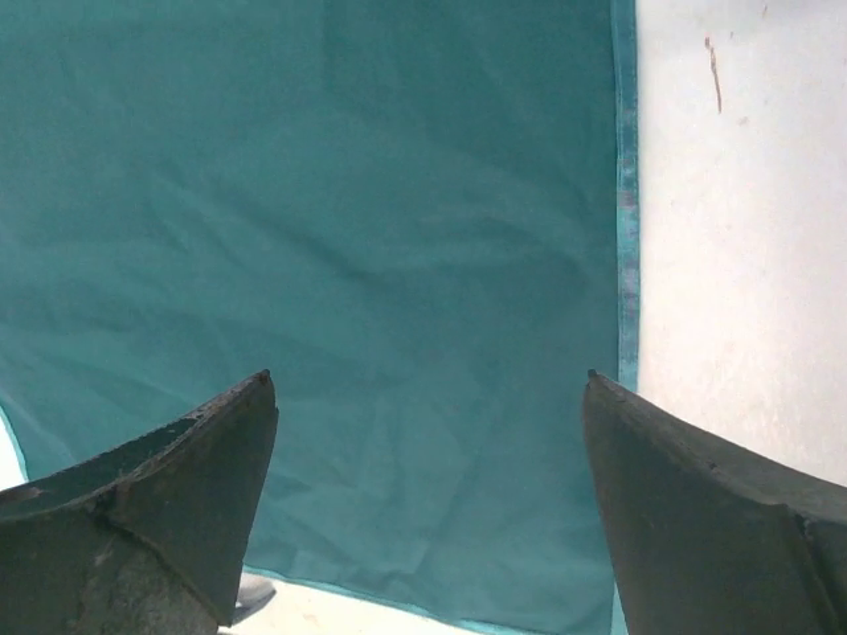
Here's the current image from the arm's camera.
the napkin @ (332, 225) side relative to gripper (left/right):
Left
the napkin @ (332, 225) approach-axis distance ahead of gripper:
12.8 cm
